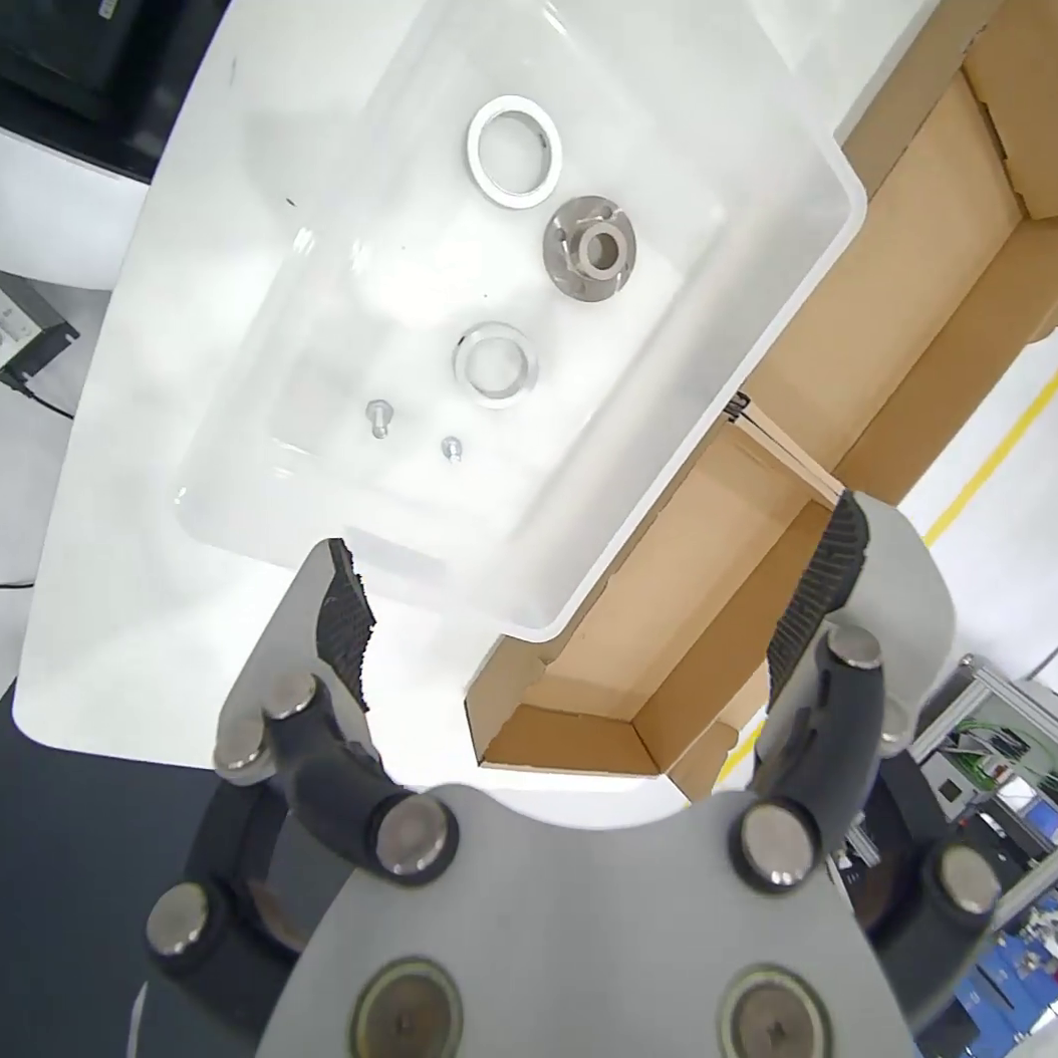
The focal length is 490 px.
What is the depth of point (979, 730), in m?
2.415
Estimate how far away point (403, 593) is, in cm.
24.8
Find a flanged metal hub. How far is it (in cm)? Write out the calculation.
Pixel: (589, 249)
Opposite edges: (543, 248), (635, 248)
Size in the image = 635 - 543 = 92 px
True size ≈ 5.2 cm
Depth = focal length × true size / size in the image = 490 × 5.2 / 92 = 27.7 cm
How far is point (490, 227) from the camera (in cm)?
26.0
